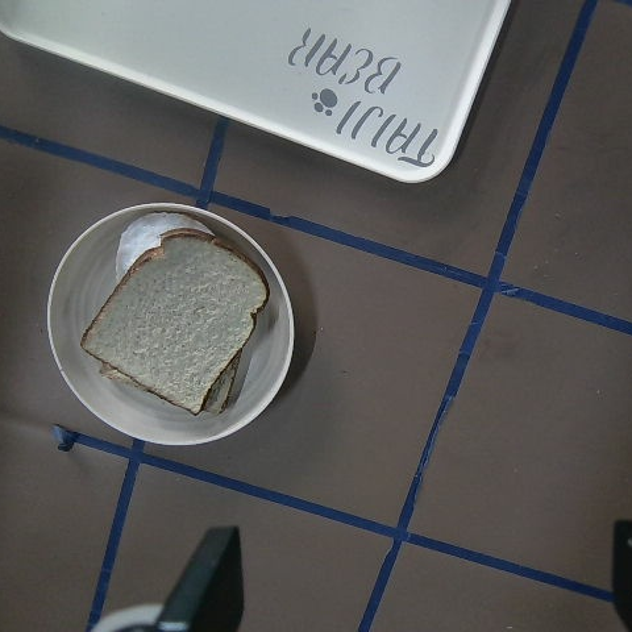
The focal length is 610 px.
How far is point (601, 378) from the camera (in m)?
0.516
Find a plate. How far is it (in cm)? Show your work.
Pixel: (83, 279)
Endpoints: (48, 323), (292, 323)
Apparent span = 292 - 48 = 244 px
Physical span ~ 19.8 cm
Depth = focal length * physical span / apparent span = 610 * 19.8 / 244 = 49.5 cm
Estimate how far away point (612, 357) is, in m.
0.512
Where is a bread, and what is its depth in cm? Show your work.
Pixel: (174, 325)
Endpoints: (142, 387), (231, 247)
Apparent span = sqrt((231 - 142)**2 + (387 - 247)**2) = 166 px
Physical span ~ 13.6 cm
Depth = focal length * physical span / apparent span = 610 * 13.6 / 166 = 50.0 cm
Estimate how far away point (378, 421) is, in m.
0.527
